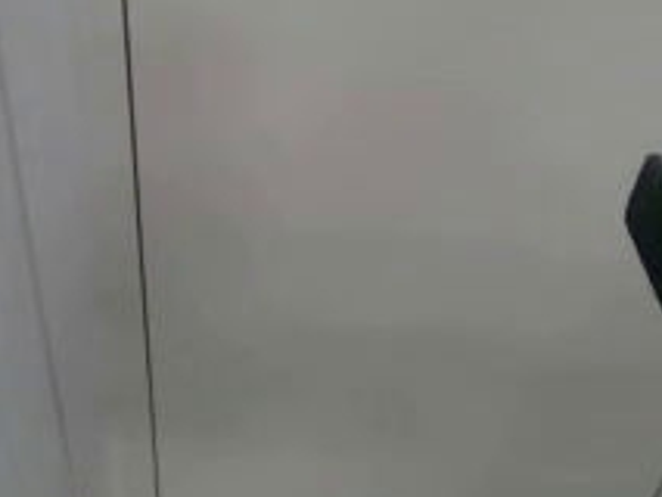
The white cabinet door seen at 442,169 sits 531 millimetres from the camera.
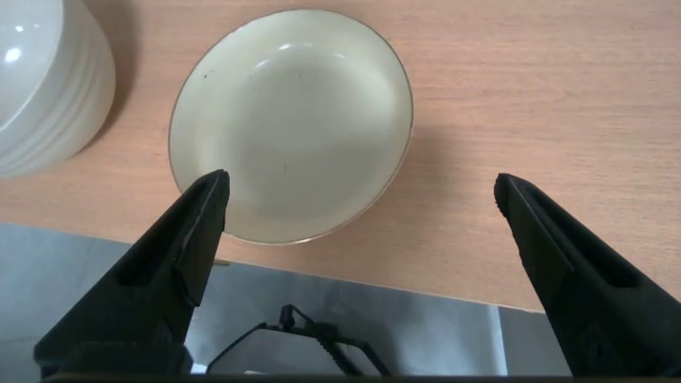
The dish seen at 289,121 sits 231 millimetres from the camera.
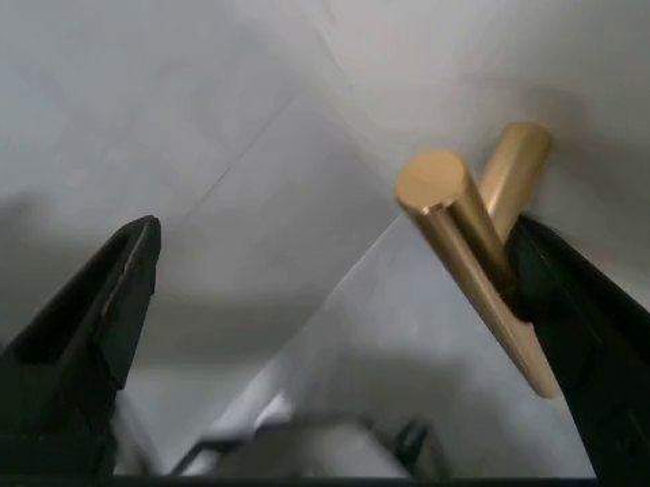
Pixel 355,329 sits 858 millimetres from the camera.
